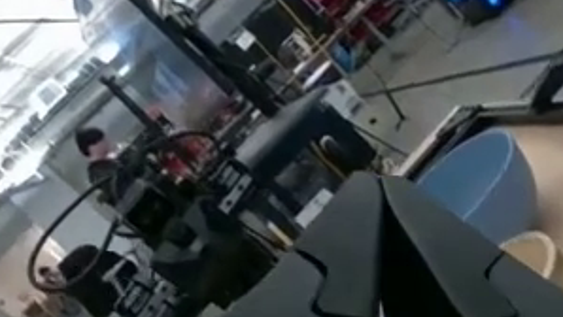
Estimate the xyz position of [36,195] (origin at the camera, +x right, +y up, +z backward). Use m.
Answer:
(-1.770, -0.255, -4.654)

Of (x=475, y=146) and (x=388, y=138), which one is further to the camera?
(x=388, y=138)

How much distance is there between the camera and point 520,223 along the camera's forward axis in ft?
1.63

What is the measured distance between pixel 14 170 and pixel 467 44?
3.67 meters

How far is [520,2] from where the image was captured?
487.5cm

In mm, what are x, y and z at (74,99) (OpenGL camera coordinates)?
(-1513, 447, -4618)

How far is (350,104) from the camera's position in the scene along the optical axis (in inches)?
208.39

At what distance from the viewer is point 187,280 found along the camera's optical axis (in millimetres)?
583

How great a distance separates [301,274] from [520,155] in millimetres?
483

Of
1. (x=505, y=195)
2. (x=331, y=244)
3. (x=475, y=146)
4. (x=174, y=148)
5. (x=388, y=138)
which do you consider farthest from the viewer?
(x=388, y=138)

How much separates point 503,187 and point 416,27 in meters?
5.02

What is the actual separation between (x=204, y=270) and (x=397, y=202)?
20.24 inches

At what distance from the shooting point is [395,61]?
539.0 cm

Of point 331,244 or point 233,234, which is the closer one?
point 331,244

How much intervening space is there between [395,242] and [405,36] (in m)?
5.40

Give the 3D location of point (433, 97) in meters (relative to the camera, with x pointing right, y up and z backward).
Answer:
(1.165, 0.470, -4.608)

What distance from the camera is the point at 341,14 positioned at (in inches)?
204.14

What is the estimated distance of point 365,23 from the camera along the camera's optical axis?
5223mm

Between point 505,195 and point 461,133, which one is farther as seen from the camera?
point 461,133

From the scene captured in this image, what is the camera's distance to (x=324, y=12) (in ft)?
16.94

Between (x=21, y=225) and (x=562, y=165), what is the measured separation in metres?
4.59

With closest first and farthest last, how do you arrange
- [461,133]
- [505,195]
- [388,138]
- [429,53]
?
[505,195]
[461,133]
[388,138]
[429,53]

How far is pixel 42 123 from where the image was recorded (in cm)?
458.6
